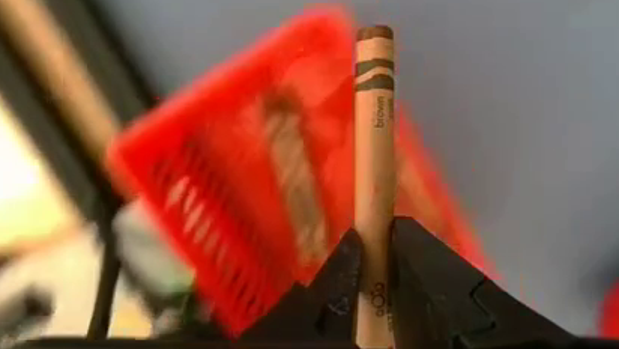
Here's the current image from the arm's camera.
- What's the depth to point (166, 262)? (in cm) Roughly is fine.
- About 26 centimeters
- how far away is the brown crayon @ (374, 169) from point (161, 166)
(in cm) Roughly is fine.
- About 14 centimeters
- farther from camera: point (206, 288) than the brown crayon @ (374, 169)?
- Yes
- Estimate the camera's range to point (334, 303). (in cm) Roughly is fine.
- About 7 centimeters
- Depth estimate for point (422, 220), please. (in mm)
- About 235 millimeters
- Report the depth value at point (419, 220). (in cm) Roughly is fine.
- About 24 centimeters
